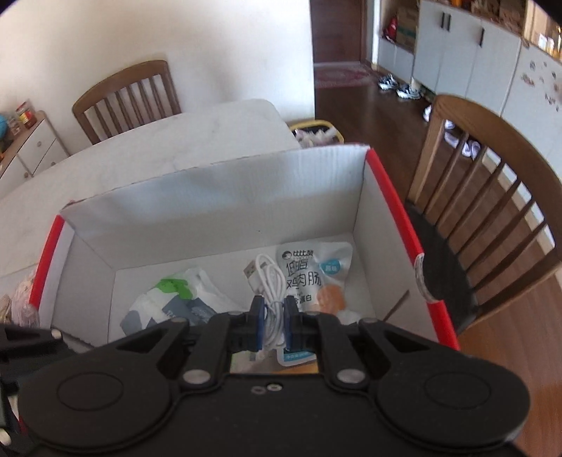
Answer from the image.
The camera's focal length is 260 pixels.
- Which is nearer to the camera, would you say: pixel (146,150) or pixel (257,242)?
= pixel (257,242)
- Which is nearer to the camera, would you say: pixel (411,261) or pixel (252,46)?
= pixel (411,261)
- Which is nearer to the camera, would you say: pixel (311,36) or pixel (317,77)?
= pixel (311,36)
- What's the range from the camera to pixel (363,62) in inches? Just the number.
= 91.3
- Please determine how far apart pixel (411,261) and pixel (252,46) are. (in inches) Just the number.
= 43.6
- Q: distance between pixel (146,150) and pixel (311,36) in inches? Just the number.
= 36.4
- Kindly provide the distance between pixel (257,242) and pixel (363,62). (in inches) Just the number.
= 119.5
